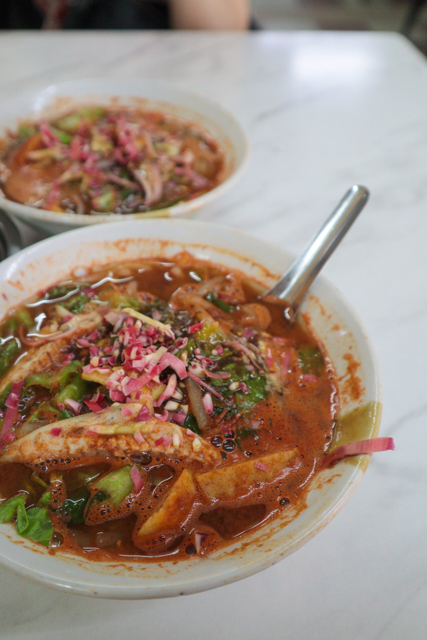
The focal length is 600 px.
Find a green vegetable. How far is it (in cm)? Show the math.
Location: (115, 484)
Edge pixels: (104, 492), (132, 465)
Apparent size = sqrt((132 - 104)**2 + (492 - 465)**2) = 39 px
Physical size ~ 1.7 cm
Depth = focal length * physical size / apparent size = 600 * 1.7 / 39 = 26.2 cm
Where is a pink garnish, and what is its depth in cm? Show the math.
Location: (358, 449)
Edge pixels: (323, 458), (393, 440)
Apparent size = sqrt((393 - 323)**2 + (458 - 440)**2) = 72 px
Physical size ~ 2.9 cm
Depth = focal length * physical size / apparent size = 600 * 2.9 / 72 = 24.2 cm
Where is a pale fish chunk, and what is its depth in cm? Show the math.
Location: (247, 475)
Edge pixels: (201, 489), (299, 457)
Apparent size = sqrt((299 - 201)**2 + (489 - 457)**2) = 103 px
Physical size ~ 4.5 cm
Depth = focal length * physical size / apparent size = 600 * 4.5 / 103 = 26.2 cm
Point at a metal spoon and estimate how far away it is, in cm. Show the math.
Location: (317, 252)
Edge pixels: (284, 313), (363, 187)
Apparent size = sqrt((363 - 284)**2 + (313 - 187)**2) = 149 px
Physical size ~ 8.1 cm
Depth = focal length * physical size / apparent size = 600 * 8.1 / 149 = 32.6 cm
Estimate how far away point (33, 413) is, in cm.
28.2
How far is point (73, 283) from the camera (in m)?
0.344
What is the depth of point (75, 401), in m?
0.283
